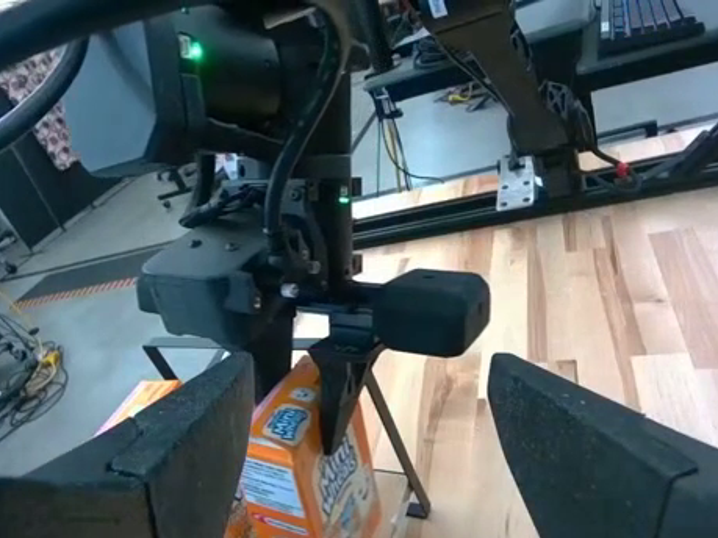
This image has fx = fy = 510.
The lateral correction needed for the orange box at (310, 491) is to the left.
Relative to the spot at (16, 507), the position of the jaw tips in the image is higher.
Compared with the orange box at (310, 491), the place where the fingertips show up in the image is higher.
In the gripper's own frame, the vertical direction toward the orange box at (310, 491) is down.
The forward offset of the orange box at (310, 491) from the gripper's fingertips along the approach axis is 11.8cm.
